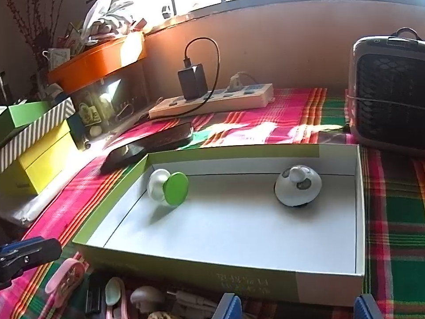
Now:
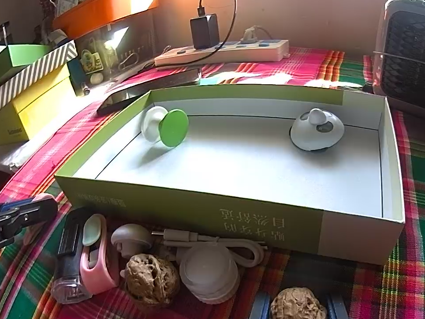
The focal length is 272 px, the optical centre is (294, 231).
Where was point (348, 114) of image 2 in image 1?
[326, 164]
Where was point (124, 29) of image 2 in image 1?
[117, 82]
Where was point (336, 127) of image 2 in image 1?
[314, 182]
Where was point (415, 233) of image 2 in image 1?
[385, 274]
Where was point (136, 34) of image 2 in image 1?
[129, 85]
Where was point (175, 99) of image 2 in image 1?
[172, 161]
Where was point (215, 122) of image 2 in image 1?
[209, 182]
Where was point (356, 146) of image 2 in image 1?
[334, 196]
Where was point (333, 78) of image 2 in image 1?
[315, 121]
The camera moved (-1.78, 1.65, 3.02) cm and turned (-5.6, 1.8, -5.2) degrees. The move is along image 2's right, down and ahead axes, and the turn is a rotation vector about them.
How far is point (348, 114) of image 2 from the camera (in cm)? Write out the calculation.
Same point in image 1: (326, 164)
Lens distortion: too large to triangulate
Depth ≈ 22.0 cm
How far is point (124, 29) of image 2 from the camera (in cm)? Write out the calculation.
Same point in image 1: (117, 82)
Lens distortion: too large to triangulate
Depth ≈ 38.8 cm
